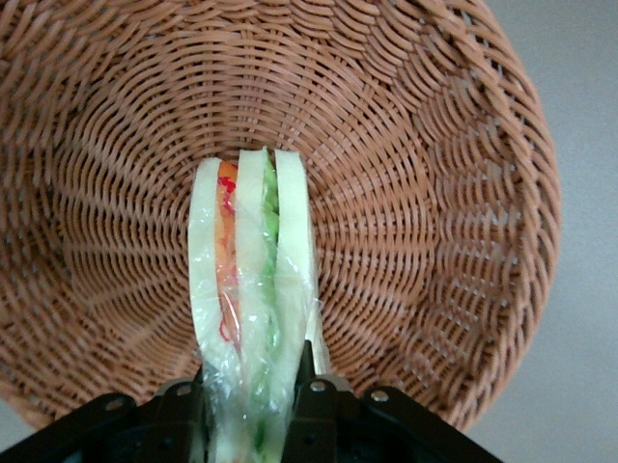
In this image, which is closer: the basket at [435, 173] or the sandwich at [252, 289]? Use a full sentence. Checking the basket at [435, 173] against the sandwich at [252, 289], the one with less depth is the sandwich.
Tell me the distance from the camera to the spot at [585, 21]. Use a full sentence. The distance between the lens and the spot at [585, 21] is 7.3 inches.
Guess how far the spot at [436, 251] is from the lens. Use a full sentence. The camera is separated from the spot at [436, 251] by 8.2 inches.
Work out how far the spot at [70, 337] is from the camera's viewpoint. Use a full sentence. The spot at [70, 337] appears at a camera distance of 8.7 inches.
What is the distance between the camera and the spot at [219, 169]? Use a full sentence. Looking through the camera, the spot at [219, 169] is about 6.0 inches away.
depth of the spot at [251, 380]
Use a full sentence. Seen from the camera, the spot at [251, 380] lies at a depth of 5.0 inches.
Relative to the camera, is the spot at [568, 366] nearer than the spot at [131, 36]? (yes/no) No
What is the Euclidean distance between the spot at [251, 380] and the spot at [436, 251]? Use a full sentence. Measured point to point, the spot at [251, 380] and the spot at [436, 251] are 5.0 inches apart.
